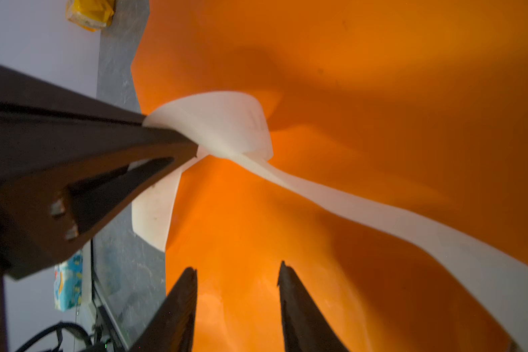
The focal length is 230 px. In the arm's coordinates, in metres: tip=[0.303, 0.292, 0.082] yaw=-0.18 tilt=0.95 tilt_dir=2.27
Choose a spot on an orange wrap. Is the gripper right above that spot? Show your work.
Orange wrap: pixel (393, 59)
Going straight down, the gripper lands at: (282, 257)
Gap right in the picture ≈ 0.054 m
Gap up in the picture ≈ 0.079 m
Picture right, in the arm's axes = (cos(yaw), sin(yaw)) = (cos(-0.18), sin(-0.18)) = (0.984, -0.179)
Picture up, in the arm's axes = (-sin(yaw), cos(yaw)) = (0.179, 0.984)
Move = gap right × picture right + gap up × picture up = 0.054 × (0.984, -0.179) + 0.079 × (0.179, 0.984) = (0.067, 0.068) m
New position = tip + move = (0.303, 0.292) + (0.067, 0.068) = (0.370, 0.360) m
Distance to move = √(0.067² + 0.068²) = 0.095 m
Lined up (within 0.02 m)? 0.095 ≥ 0.02, so no
